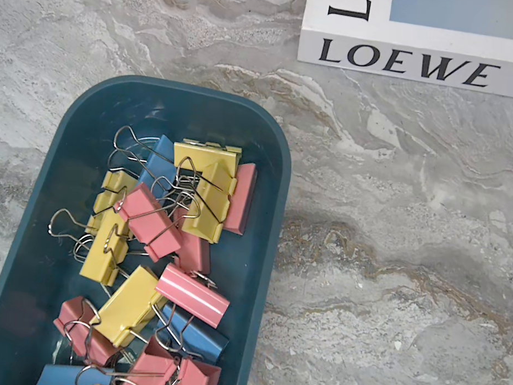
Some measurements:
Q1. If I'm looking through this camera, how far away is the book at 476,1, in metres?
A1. 0.291 m

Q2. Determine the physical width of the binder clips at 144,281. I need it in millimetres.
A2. 30 mm

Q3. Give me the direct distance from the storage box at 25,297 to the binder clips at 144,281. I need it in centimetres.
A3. 7.9 cm

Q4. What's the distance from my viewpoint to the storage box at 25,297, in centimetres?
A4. 25.2 cm

